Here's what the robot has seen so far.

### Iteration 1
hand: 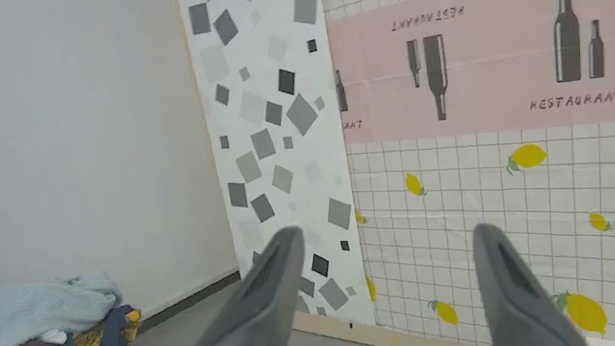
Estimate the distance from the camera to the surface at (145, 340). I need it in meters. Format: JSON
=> {"estimate_m": 1.65}
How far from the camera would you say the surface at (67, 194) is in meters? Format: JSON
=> {"estimate_m": 1.51}
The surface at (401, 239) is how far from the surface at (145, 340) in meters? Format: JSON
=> {"estimate_m": 1.09}

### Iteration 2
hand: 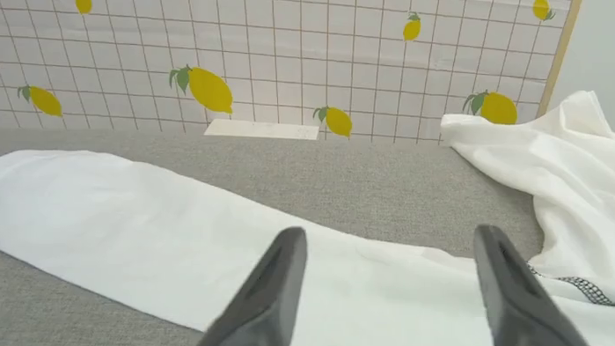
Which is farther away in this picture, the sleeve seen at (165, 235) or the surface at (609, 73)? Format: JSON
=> {"estimate": "surface at (609, 73)"}
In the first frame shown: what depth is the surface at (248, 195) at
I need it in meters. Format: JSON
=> {"estimate_m": 1.42}
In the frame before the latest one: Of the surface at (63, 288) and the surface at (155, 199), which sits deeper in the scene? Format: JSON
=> {"estimate": "surface at (155, 199)"}
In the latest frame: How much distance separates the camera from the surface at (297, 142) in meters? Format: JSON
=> {"estimate_m": 0.41}
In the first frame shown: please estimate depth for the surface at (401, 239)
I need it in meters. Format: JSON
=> {"estimate_m": 1.11}
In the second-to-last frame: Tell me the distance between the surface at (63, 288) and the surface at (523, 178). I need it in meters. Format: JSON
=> {"estimate_m": 1.14}
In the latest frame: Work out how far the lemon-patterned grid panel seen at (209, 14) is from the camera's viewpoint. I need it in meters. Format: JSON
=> {"estimate_m": 0.85}
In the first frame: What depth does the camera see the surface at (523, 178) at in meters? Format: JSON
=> {"estimate_m": 0.88}
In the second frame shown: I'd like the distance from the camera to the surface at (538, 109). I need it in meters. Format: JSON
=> {"estimate_m": 0.85}
